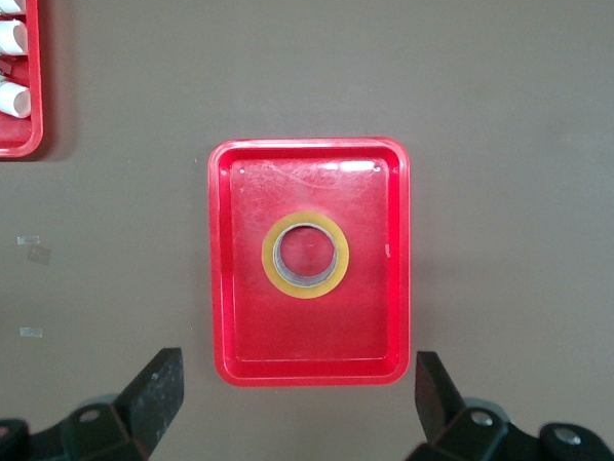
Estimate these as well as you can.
The forward distance from the fingertips along the tool axis to the tape at column 296, row 285 is 34.3 cm.
The lateral shift required before the jaws line up with the tape at column 296, row 285 is 2.8 cm to the left.
